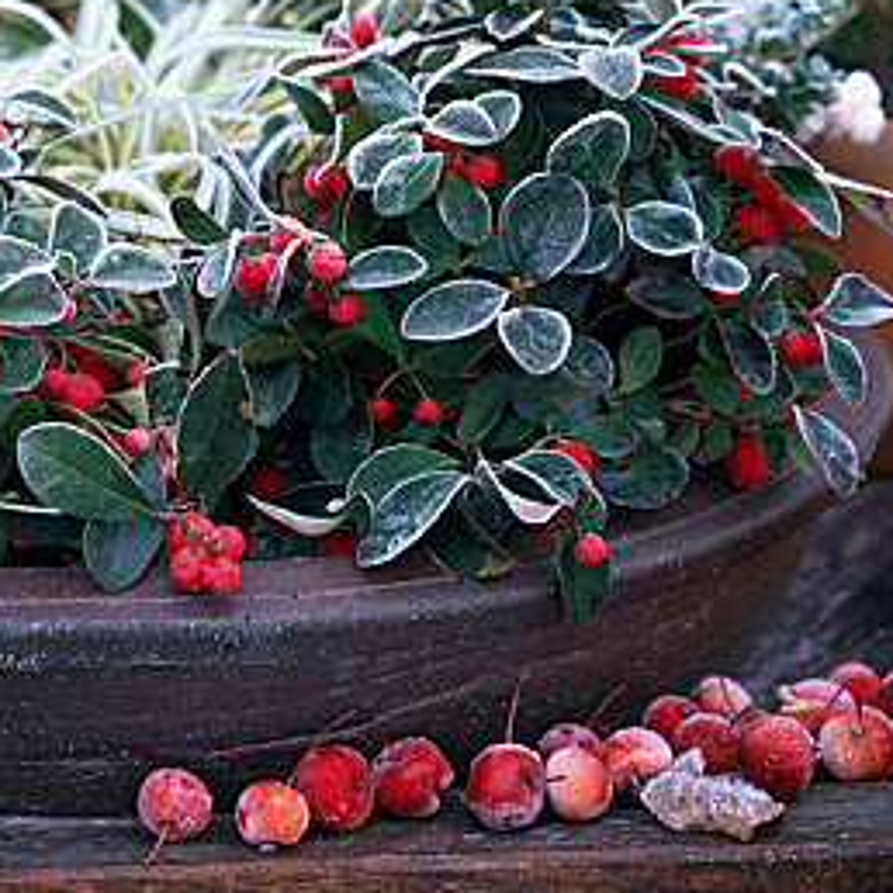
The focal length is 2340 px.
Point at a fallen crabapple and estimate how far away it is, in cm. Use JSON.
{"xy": [507, 780], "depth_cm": 56.1}
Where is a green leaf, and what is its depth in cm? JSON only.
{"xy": [216, 430], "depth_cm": 56.8}
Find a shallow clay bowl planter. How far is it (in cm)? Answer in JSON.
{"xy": [178, 655], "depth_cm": 55.5}
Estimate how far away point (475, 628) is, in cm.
56.5
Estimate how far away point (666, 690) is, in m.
0.613
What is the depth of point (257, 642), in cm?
55.3
